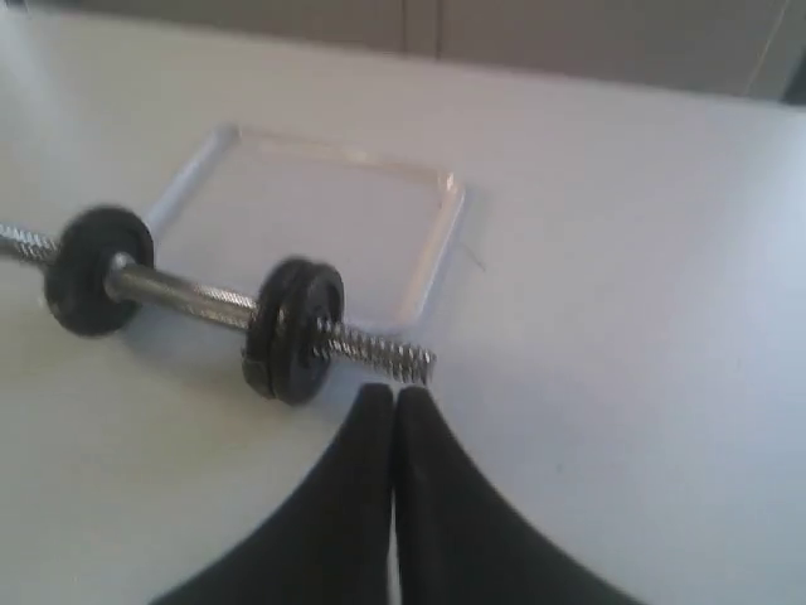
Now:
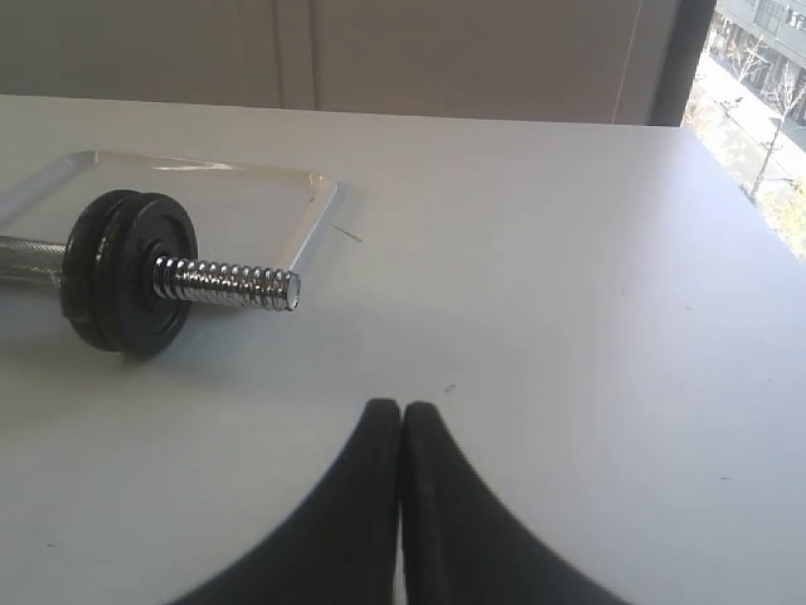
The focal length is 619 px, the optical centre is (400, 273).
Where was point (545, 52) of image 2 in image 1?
[701, 16]
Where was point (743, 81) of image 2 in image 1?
out of view
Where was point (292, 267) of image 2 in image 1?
[423, 299]
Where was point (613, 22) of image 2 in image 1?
out of view
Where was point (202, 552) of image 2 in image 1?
out of view
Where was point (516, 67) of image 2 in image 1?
[665, 30]
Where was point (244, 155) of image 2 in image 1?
[375, 143]
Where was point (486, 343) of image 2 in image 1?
[601, 413]
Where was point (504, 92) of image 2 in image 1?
[646, 55]
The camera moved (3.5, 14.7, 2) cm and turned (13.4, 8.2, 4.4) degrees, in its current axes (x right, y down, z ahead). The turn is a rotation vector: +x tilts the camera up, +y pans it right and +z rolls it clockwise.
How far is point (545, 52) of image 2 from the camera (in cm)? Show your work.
Match in image 1: (701, 16)
Lens distortion: small
Corrected for the turn = (701, 16) rotated by (-13.4, -8.2, -4.4) degrees = (570, 166)
Disparity in y = 166 − 52 = 114 px
Pixels from centre = 166 − 273 = -107 px
Depth = (focal length × move down − pixels from centre × move ahead) ÷ disparity = (619 × 14.7 − (-107) × 2) ÷ 114 = (9099.3 − (-214)) ÷ 114 = 9313.3 ÷ 114 = 81.7 cm
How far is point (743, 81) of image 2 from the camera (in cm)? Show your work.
Match in image 1: out of view, so can't triangulate
Depth by eye ≈ 166.9 cm
